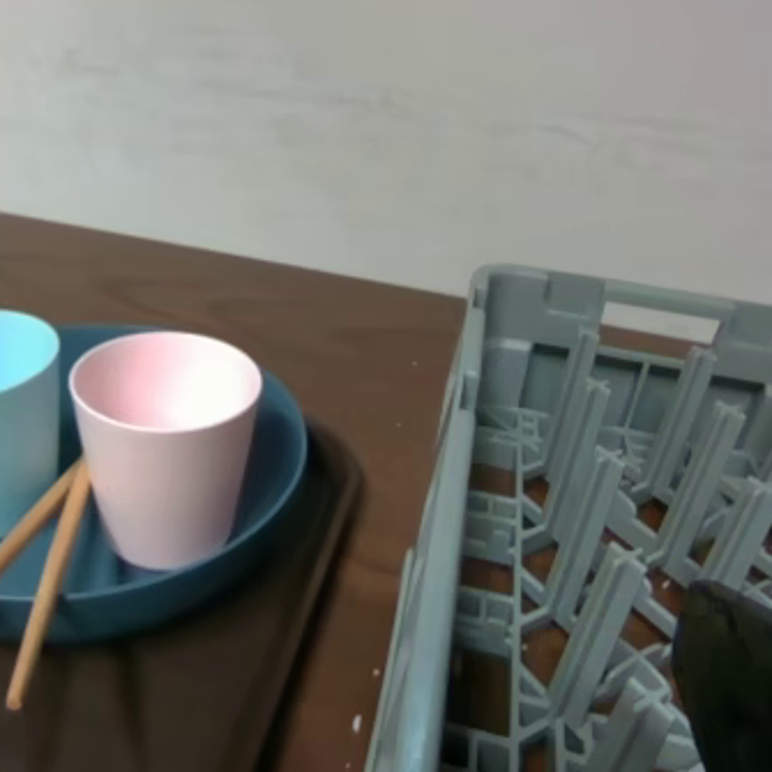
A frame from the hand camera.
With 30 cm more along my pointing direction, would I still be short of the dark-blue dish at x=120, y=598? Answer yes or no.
no
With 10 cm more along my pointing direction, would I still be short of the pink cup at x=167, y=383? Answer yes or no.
yes
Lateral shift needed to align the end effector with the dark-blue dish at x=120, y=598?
Around 6.3 cm left.
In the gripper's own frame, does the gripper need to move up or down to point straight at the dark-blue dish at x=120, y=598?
Move down.
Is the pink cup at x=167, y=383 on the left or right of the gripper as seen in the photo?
The answer is left.
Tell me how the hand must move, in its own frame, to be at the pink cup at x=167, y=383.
Shift 5.7 cm left, 6.7 cm down and 22.5 cm forward.
